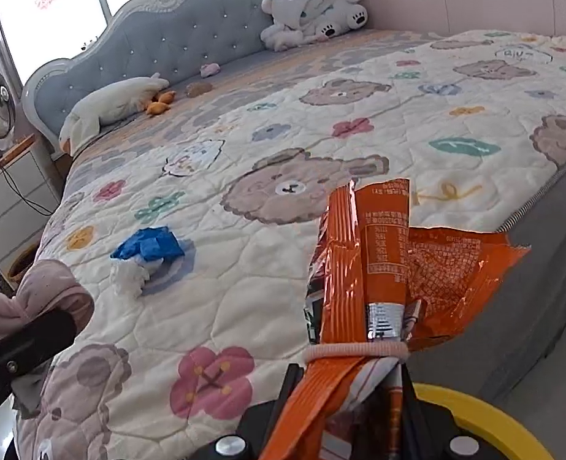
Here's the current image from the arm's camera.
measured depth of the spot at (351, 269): 112 millimeters
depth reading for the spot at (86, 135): 1713 millimeters
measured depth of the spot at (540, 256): 379 millimeters
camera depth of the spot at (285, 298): 352 millimeters
